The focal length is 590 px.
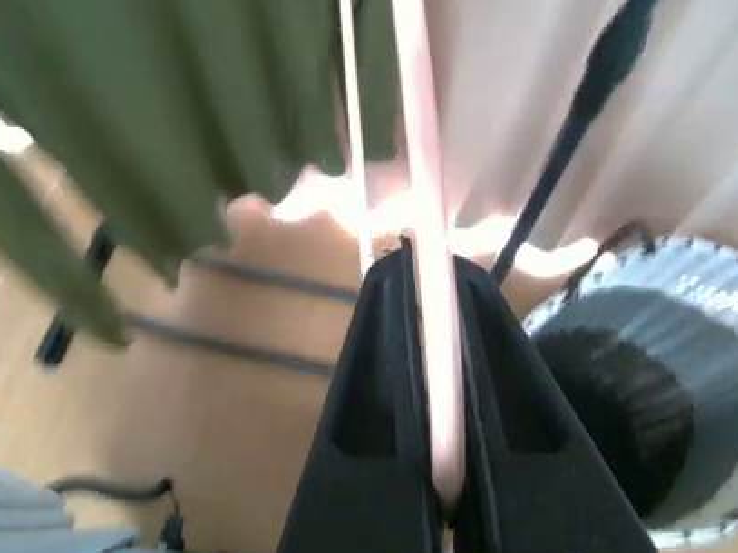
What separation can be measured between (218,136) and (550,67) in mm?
449

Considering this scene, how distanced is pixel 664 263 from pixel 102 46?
0.694 m

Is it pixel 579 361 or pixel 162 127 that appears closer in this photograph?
pixel 162 127

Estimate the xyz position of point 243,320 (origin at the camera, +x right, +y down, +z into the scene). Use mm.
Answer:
(-230, 81, 1098)

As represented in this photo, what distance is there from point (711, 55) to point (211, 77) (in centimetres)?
58.8

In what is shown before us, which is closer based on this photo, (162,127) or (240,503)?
(162,127)

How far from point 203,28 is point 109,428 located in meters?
0.735

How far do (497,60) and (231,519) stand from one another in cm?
83.1

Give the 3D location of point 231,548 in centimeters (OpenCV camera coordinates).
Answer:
(-22.9, 45.3, 97.5)

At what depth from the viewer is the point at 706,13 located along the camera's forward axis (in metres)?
0.667

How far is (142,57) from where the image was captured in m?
0.563

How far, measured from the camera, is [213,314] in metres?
1.097

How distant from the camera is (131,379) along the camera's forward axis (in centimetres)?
105.9

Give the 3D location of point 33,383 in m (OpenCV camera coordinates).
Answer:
(-0.591, 0.189, 1.049)

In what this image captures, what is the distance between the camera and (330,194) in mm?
1187

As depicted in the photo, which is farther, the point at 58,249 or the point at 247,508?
the point at 247,508

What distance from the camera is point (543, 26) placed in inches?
29.43

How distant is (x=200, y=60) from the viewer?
0.623 metres

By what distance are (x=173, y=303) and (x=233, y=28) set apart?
0.629 meters

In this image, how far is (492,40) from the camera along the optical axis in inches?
30.89

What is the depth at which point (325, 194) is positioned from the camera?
3.860ft
